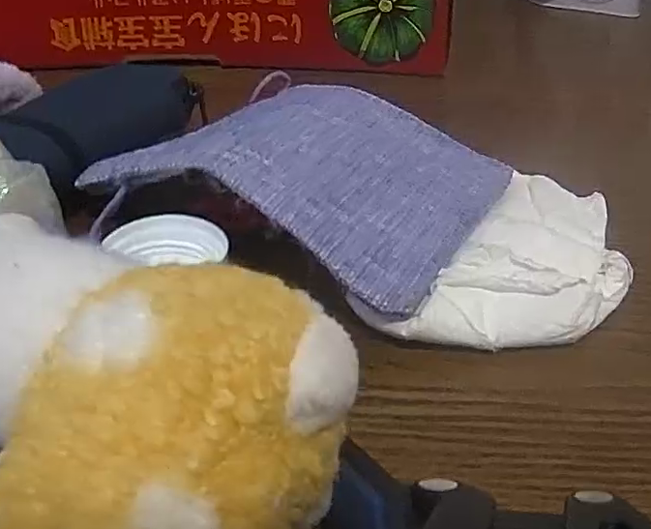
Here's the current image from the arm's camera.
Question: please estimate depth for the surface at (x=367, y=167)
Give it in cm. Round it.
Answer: 24 centimeters

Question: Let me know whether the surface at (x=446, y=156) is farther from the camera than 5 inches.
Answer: yes

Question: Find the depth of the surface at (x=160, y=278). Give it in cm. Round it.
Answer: 12 centimeters

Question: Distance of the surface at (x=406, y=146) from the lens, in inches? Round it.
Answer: 10 inches

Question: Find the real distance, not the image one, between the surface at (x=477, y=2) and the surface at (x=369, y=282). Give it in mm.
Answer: 435 millimeters

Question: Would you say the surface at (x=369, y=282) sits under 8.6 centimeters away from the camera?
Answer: no

